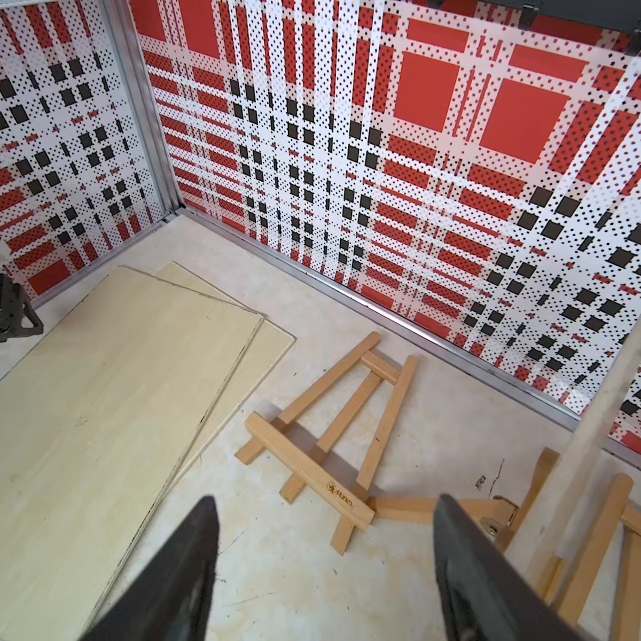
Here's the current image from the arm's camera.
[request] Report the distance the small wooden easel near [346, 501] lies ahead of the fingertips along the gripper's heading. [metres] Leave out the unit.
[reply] 0.219
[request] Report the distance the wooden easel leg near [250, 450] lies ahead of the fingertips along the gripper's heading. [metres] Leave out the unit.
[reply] 0.292
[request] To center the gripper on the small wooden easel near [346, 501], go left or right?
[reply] right
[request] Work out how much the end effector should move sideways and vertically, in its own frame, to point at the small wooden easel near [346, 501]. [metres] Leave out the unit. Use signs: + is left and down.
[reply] [-0.029, +0.277]
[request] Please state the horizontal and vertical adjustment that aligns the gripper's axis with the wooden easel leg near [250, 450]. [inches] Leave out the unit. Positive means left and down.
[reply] [+3.8, +11.0]
